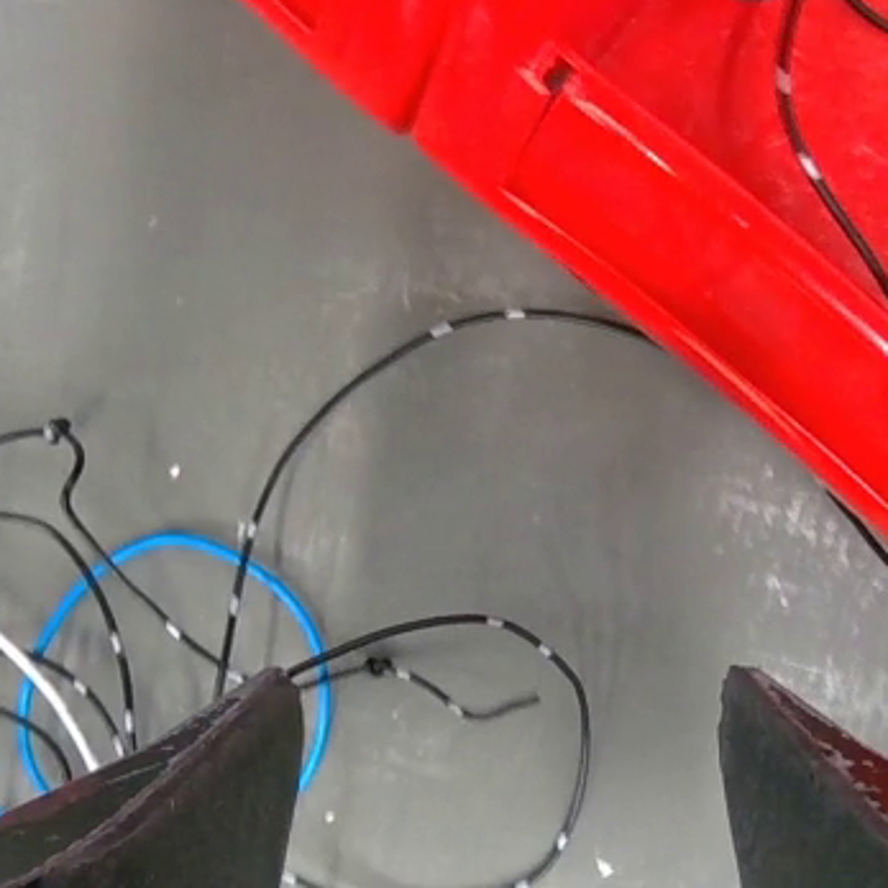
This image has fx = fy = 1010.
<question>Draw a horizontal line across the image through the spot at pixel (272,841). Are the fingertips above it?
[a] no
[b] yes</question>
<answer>b</answer>
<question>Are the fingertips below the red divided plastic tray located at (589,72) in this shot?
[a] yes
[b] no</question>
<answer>a</answer>
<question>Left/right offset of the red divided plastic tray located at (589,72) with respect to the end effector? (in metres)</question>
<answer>0.011 metres to the right</answer>
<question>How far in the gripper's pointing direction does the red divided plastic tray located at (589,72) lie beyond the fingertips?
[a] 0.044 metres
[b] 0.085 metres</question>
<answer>a</answer>
